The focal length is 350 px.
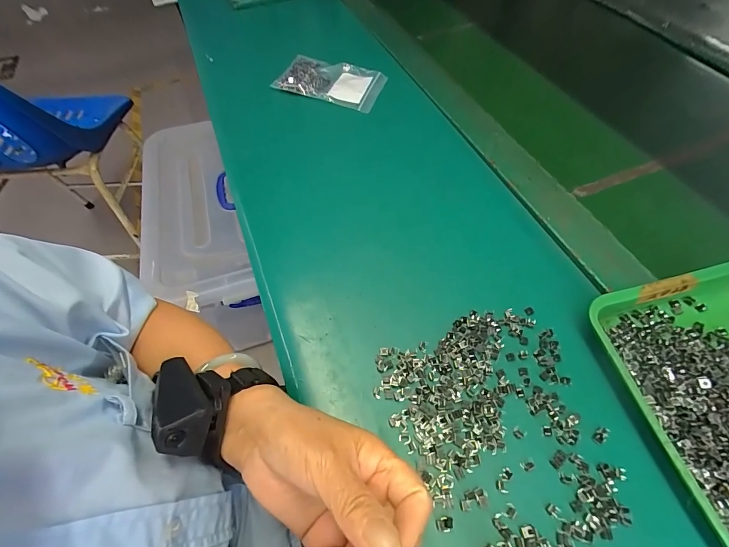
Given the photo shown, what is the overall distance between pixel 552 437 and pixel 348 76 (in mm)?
536

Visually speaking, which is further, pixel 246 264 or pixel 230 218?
pixel 230 218

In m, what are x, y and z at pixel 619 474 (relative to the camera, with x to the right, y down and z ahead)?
(0.182, 0.144, 0.248)

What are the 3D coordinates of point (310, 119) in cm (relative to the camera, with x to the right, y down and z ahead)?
(-8.2, -23.5, 53.0)

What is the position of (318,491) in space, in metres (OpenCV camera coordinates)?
(-0.025, 0.119, 0.190)

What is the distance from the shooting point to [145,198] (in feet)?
3.111

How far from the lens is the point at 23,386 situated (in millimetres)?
180

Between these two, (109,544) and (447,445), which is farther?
(447,445)

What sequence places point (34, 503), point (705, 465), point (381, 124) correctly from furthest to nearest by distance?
point (381, 124), point (705, 465), point (34, 503)

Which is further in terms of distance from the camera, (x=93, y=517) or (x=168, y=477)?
(x=168, y=477)

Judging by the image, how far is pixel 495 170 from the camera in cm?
42.0

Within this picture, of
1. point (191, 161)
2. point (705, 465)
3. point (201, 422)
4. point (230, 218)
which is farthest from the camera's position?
point (191, 161)

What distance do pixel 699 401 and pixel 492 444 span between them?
15.7cm

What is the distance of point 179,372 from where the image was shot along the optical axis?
24.6 centimetres

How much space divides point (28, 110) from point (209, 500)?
0.961m

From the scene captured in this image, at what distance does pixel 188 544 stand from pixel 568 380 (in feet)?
0.962

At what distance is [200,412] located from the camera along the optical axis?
21.0 cm

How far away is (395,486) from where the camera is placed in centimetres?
20.0

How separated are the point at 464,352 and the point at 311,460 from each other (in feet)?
0.516

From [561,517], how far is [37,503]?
0.974 ft

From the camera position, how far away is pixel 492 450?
0.846 ft

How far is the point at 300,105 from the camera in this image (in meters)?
0.524

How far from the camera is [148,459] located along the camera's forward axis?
0.207 metres
